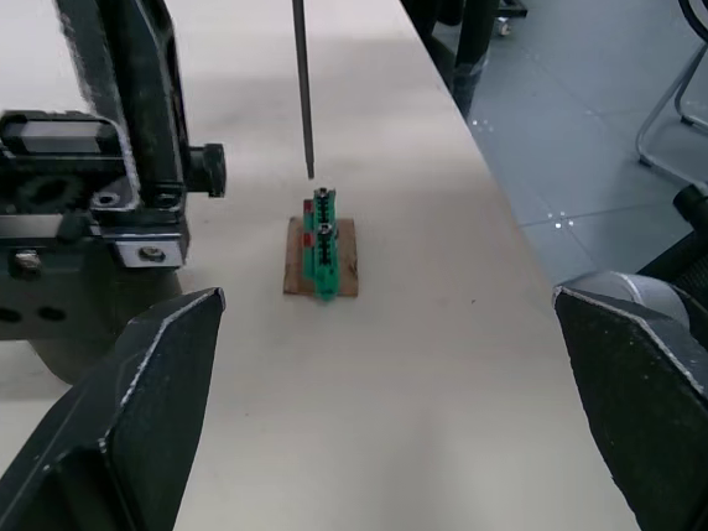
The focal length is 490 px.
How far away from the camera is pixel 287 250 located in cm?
19.7

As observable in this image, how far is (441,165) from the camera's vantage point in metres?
0.24

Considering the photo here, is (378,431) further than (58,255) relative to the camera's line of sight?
Yes

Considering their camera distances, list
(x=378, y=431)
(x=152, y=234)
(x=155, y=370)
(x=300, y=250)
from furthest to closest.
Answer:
(x=300, y=250) > (x=378, y=431) > (x=152, y=234) > (x=155, y=370)

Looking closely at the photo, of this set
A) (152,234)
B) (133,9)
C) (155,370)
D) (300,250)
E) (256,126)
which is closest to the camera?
(155,370)

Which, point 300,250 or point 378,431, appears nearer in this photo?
point 378,431

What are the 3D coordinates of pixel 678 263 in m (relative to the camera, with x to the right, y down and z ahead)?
(0.360, -0.003, 0.537)

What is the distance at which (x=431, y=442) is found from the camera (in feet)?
0.49

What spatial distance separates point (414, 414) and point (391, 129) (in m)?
0.16

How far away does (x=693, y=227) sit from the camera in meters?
0.51

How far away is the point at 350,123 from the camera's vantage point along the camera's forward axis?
0.26 m

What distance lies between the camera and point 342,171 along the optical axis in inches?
9.15

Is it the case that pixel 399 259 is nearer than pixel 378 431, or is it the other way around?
pixel 378 431

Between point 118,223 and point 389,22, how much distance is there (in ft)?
0.97

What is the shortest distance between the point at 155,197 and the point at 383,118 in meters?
0.17

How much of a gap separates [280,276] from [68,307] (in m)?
0.09

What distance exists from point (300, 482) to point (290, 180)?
0.13 metres

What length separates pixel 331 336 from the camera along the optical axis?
6.80 inches

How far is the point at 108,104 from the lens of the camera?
0.10 m

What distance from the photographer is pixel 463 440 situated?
15.0cm

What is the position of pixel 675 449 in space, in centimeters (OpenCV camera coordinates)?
(4.3, 2.5, 6.5)

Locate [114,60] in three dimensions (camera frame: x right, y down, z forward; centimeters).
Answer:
(-4.6, -4.0, 9.4)

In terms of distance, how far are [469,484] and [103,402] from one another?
0.372 ft
